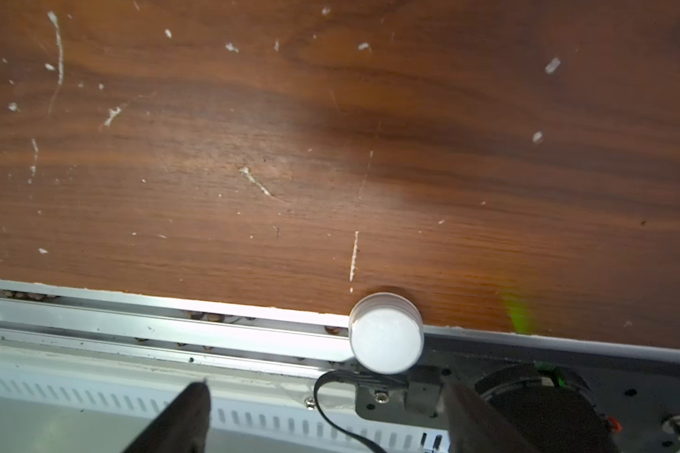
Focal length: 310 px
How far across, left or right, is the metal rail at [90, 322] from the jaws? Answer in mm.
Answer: 150 mm left
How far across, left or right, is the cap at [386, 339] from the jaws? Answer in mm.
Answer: 39 mm right
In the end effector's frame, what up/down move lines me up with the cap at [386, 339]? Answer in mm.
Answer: 42 mm down
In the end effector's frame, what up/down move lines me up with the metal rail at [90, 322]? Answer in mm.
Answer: 63 mm down
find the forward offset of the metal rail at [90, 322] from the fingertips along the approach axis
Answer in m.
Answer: 0.096 m
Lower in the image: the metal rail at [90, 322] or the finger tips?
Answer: the finger tips
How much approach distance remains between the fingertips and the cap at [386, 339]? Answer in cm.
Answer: 6.3 cm
